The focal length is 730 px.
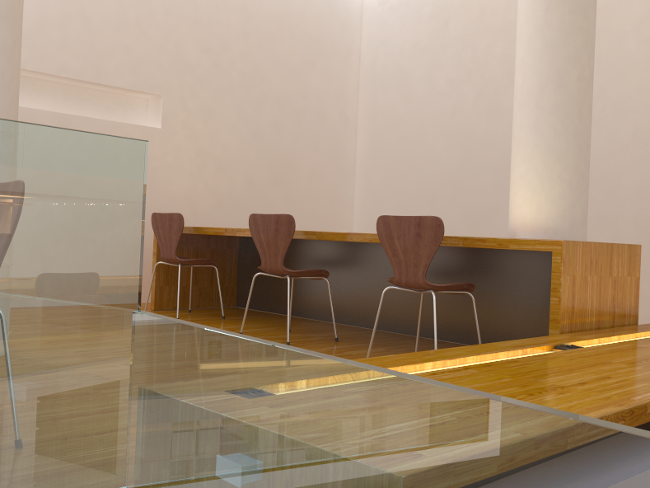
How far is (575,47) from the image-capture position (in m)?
3.89

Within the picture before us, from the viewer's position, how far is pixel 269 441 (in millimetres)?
1197

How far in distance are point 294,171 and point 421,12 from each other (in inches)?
74.6

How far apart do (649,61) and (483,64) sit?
145cm

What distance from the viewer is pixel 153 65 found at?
573 cm

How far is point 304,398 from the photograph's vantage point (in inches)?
44.5

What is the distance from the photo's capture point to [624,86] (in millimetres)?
5364

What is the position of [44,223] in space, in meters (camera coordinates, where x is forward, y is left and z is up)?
(1.45, 0.55, 0.04)

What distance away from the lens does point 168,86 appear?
5830 mm

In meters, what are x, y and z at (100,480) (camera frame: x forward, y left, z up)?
(1.57, 0.48, -0.50)

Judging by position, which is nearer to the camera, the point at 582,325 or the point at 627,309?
the point at 582,325

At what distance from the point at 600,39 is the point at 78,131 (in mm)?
4959

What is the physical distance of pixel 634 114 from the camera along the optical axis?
5.31 m

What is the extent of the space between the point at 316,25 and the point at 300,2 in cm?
28

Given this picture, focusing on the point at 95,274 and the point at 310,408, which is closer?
the point at 310,408

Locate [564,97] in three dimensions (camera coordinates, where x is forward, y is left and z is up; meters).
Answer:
(3.89, -1.29, 0.78)

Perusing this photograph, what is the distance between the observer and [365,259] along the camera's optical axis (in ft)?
15.6

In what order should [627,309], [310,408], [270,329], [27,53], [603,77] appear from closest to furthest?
1. [310,408]
2. [627,309]
3. [270,329]
4. [27,53]
5. [603,77]

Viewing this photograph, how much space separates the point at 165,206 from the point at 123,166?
14.3ft

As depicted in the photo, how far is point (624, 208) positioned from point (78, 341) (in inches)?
186

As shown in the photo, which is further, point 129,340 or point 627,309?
point 627,309

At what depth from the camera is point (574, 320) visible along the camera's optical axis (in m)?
3.05

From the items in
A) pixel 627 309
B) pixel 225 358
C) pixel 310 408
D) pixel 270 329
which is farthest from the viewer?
pixel 270 329
